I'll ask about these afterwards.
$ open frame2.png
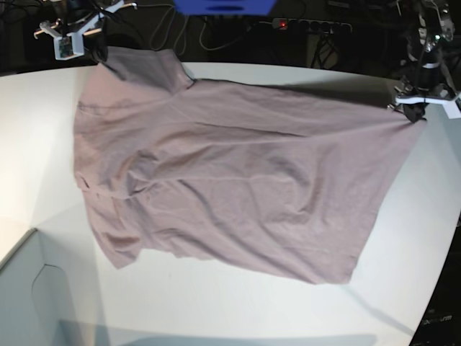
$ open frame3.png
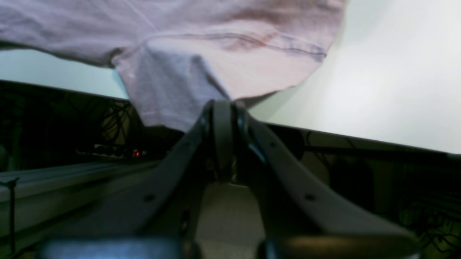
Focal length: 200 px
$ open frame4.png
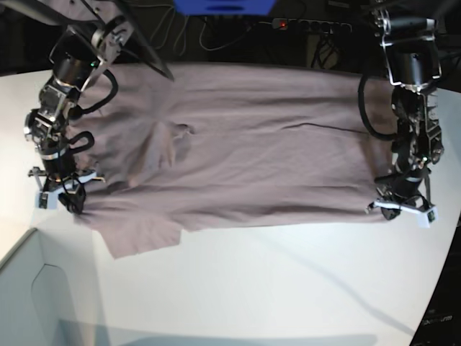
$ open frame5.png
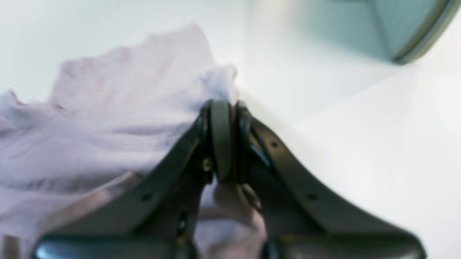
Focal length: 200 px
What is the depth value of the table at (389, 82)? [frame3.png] 21.7 centimeters.
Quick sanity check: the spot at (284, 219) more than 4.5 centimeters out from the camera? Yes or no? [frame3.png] Yes.
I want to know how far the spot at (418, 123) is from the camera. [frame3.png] 21.6 centimeters.
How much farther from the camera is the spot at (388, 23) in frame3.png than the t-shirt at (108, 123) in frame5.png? 4.6 centimeters.
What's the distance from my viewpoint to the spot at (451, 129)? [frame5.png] 17.4 centimeters.
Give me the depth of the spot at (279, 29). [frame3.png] 20.0 centimeters.
